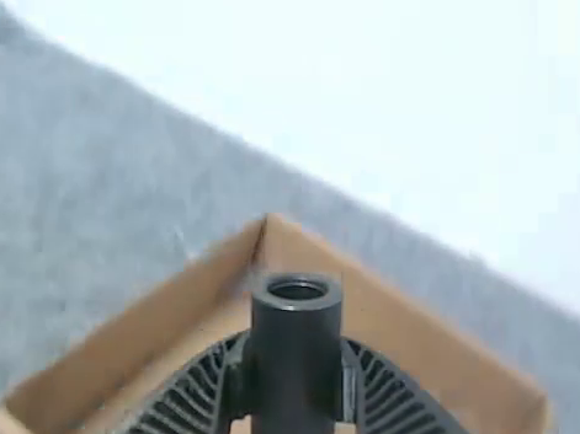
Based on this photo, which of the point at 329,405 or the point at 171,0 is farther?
the point at 171,0

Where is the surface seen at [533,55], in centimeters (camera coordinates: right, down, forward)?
(17.7, -11.7, 40.0)

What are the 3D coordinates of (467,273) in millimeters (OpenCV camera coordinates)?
(153, 49, 475)

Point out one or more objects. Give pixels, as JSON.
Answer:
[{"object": "open brown cardboard box", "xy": [113, 357]}, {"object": "black cylindrical sleeve", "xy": [294, 331]}]

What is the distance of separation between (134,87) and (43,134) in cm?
11.9

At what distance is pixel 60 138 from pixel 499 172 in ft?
1.15

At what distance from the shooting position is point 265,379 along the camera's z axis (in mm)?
114

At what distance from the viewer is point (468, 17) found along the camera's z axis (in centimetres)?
40.0

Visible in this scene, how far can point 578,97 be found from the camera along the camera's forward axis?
401 mm

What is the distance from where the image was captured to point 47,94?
48.2 cm

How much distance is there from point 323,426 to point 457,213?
39.6 centimetres

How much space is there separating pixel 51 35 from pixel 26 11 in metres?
0.03

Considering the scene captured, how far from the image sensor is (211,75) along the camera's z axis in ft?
1.63

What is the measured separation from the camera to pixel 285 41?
458mm

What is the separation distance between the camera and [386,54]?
440 mm

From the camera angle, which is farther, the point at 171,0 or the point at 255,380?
the point at 171,0

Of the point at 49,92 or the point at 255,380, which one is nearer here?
the point at 255,380

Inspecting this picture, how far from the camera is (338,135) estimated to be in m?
0.49
